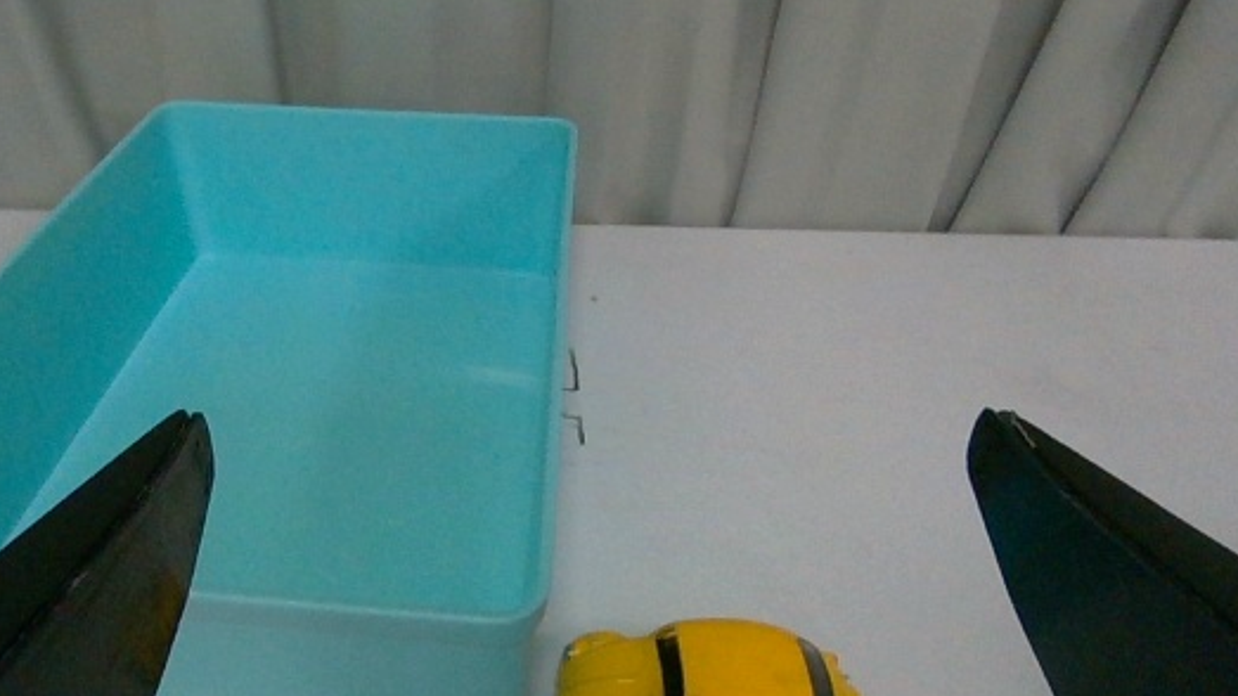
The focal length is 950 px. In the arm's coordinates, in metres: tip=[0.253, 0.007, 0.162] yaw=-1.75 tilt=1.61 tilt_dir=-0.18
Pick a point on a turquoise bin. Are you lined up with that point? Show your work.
Turquoise bin: at (353, 121)
Where the gripper would land if lowered straight down: below the picture
Gap right in the picture: about -0.083 m
Gap up in the picture: about 0.411 m
Picture right, in the arm's axes = (cos(yaw), sin(yaw)) = (cos(-1.75), sin(-1.75)) = (-0.178, -0.984)
Picture up, in the arm's axes = (-sin(yaw), cos(yaw)) = (0.984, -0.178)
Move = gap right * picture right + gap up * picture up = -0.083 * (-0.178, -0.984) + 0.411 * (0.984, -0.178) = (0.419, 0.009) m
Goal = tip + move = (0.253, 0.007) + (0.419, 0.009) = (0.672, 0.016) m
Length of the move = sqrt(0.419^2 + 0.009^2) = 0.419 m
Lined up (within 0.02 m)? 0.419 >= 0.02, so no
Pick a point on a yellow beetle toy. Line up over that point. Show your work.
Yellow beetle toy: at (716, 694)
Where the gripper would land if lowered straight down: below the picture
Gap right in the picture: about 0.067 m
Gap up in the picture: about 0.117 m
Picture right, in the arm's axes = (cos(yaw), sin(yaw)) = (cos(-1.75), sin(-1.75)) = (-0.178, -0.984)
Picture up, in the arm's axes = (-sin(yaw), cos(yaw)) = (0.984, -0.178)
Move = gap right * picture right + gap up * picture up = 0.067 * (-0.178, -0.984) + 0.117 * (0.984, -0.178) = (0.103, -0.087) m
Goal = tip + move = (0.253, 0.007) + (0.103, -0.087) = (0.356, -0.080) m
Length of the move = sqrt(0.103^2 + (-0.087)^2) = 0.135 m
Lined up already (within 0.02 m)? 0.135 >= 0.02, so no
